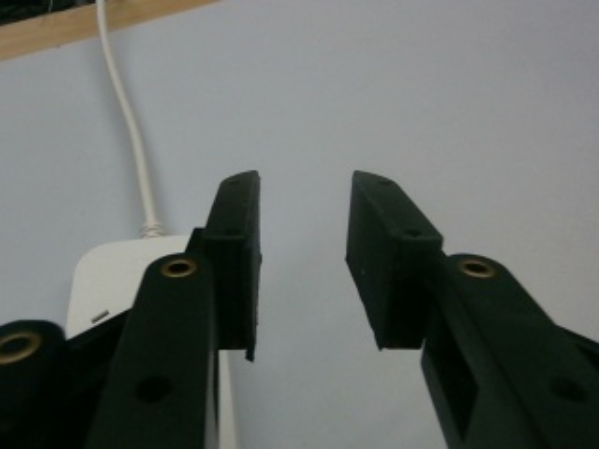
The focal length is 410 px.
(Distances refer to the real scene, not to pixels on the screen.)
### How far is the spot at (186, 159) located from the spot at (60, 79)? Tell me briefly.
Straight-line distance, the spot at (186, 159) to the spot at (60, 79): 14.2cm.

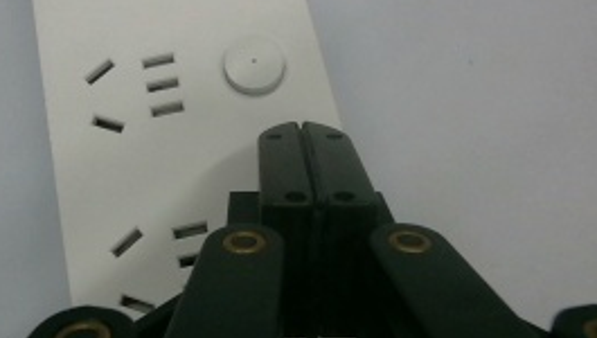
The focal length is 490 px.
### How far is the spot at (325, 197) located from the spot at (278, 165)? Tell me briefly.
Straight-line distance, the spot at (325, 197) to the spot at (278, 165): 1.5cm.

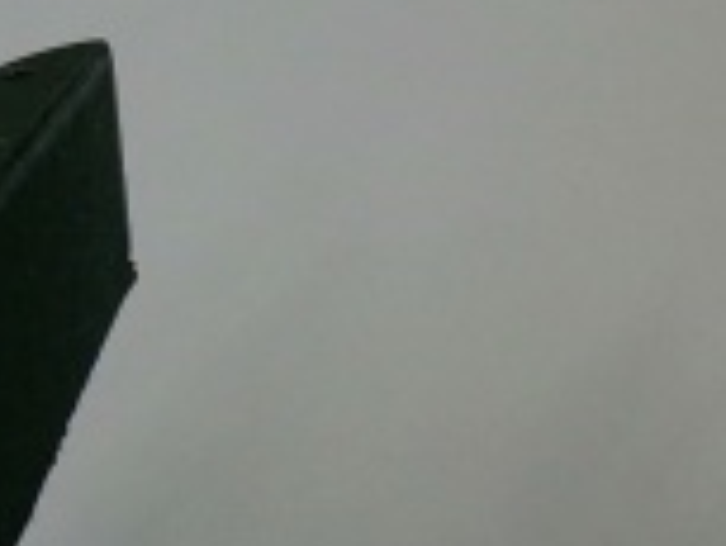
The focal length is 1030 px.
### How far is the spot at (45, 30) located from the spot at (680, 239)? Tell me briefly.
Straight-line distance, the spot at (45, 30) to the spot at (680, 239): 18.8cm.

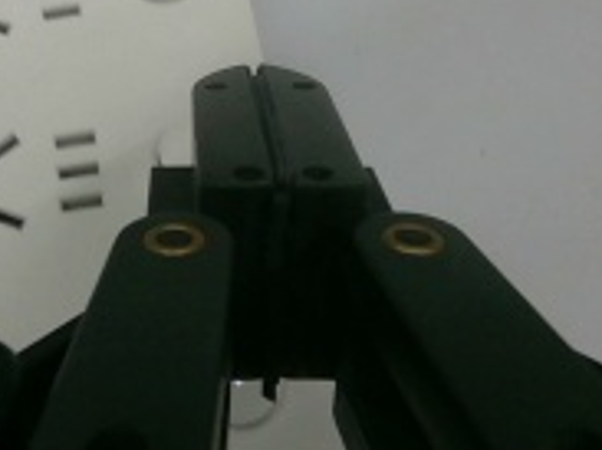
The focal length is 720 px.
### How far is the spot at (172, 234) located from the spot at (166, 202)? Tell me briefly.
Straight-line distance, the spot at (172, 234) to the spot at (166, 202): 1.4cm.

